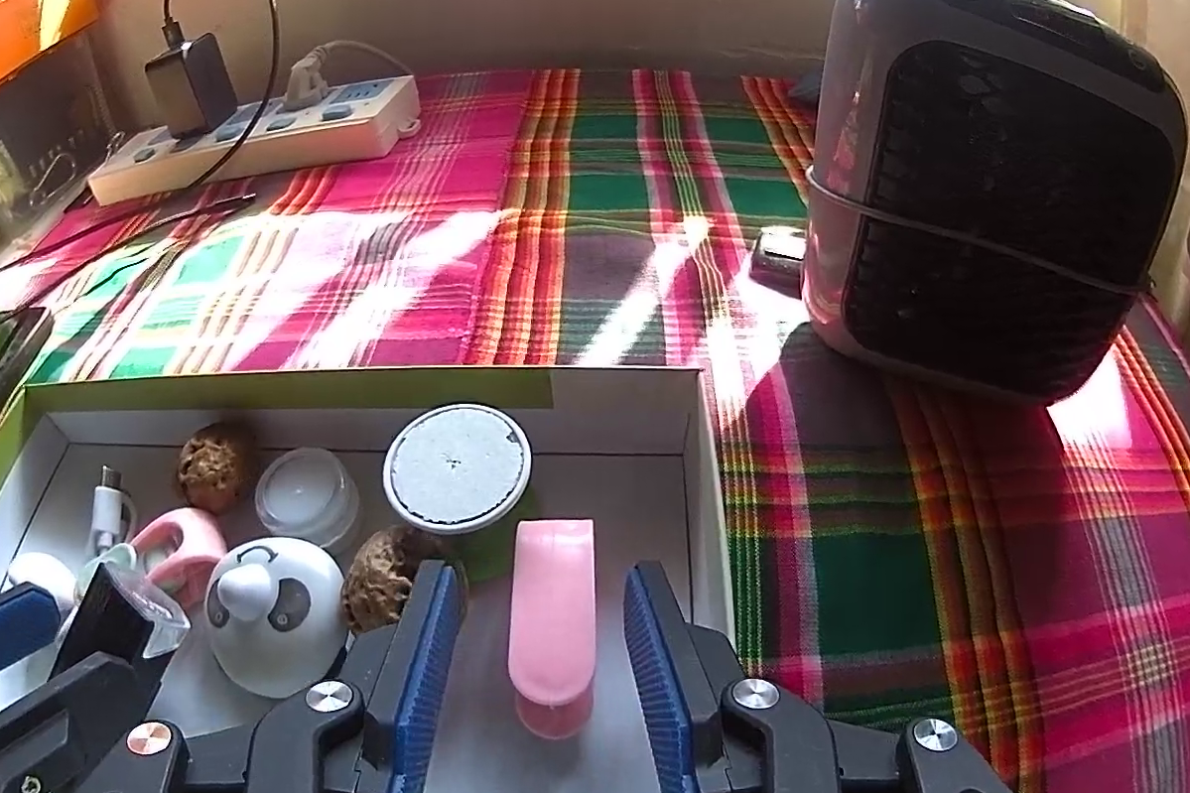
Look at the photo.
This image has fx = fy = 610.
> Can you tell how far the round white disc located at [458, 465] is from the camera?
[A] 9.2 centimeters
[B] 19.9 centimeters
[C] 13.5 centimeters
C
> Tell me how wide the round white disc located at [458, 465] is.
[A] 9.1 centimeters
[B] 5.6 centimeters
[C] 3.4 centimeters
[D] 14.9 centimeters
C
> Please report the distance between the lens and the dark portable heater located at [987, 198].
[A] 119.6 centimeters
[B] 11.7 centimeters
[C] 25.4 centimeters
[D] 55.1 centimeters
B
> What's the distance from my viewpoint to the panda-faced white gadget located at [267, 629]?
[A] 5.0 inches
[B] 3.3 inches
A
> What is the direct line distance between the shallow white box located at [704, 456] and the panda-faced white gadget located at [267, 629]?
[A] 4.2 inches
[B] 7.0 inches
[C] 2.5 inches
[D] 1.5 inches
A
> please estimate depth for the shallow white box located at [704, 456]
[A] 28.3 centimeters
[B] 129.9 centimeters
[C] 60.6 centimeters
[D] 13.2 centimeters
D
